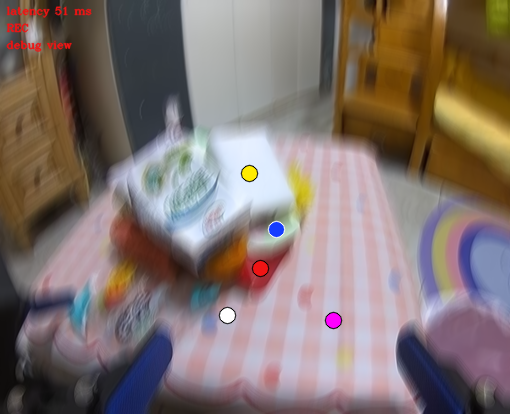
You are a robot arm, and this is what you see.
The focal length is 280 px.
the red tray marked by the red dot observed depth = 27 centimeters
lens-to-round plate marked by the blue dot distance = 29 centimeters
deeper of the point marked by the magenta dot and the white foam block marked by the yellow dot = the white foam block marked by the yellow dot
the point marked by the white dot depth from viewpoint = 23 centimeters
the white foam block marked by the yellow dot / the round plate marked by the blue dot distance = 6 centimeters
